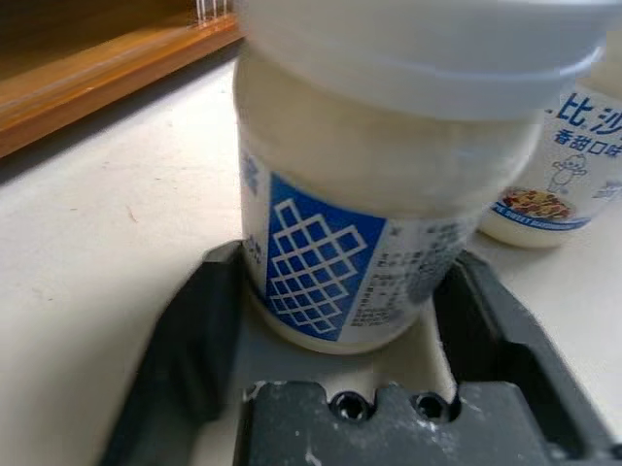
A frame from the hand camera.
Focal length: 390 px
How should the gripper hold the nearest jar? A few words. Firmly around its sides, kept upright
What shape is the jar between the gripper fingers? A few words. Round, like a cylinder
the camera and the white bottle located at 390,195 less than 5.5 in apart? yes
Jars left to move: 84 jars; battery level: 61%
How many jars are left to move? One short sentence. There are 84 jars left to move.
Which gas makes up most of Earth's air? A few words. Mostly nitrogen
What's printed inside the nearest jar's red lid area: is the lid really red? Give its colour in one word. White
